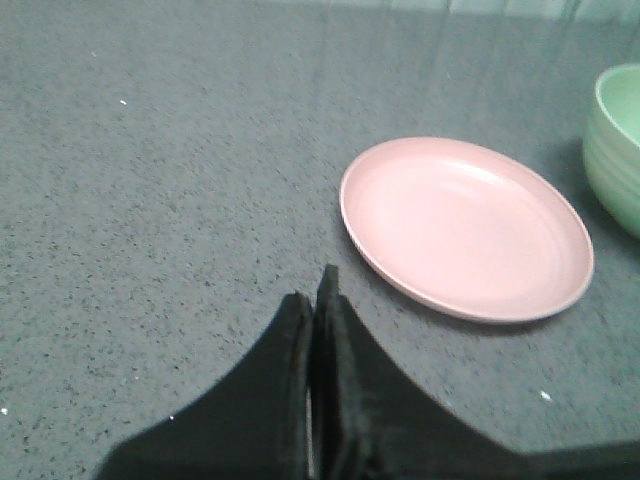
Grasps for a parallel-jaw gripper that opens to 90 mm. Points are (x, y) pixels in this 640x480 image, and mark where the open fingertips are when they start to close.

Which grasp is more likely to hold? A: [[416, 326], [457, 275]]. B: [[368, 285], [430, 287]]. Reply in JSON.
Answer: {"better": "A", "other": "too_narrow"}

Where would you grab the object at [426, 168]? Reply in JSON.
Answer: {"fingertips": [[372, 302], [431, 257]]}

